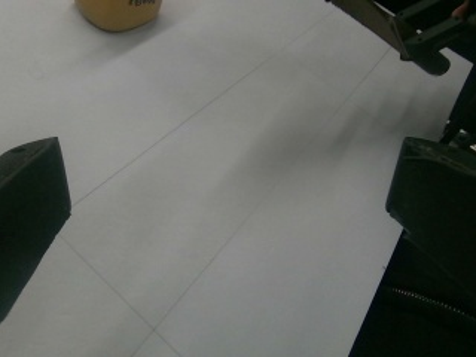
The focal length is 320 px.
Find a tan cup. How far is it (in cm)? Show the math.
Pixel: (116, 15)
Endpoints: (84, 15), (156, 15)
Apparent size = 156 − 84 = 72 px
Real size ≈ 6.8 cm
Distance from the camera = focal length × real size ÷ apparent size = 320 × 6.8 ÷ 72 = 30.2 cm
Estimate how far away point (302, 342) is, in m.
0.21
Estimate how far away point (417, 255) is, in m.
0.26
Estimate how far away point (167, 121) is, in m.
0.27
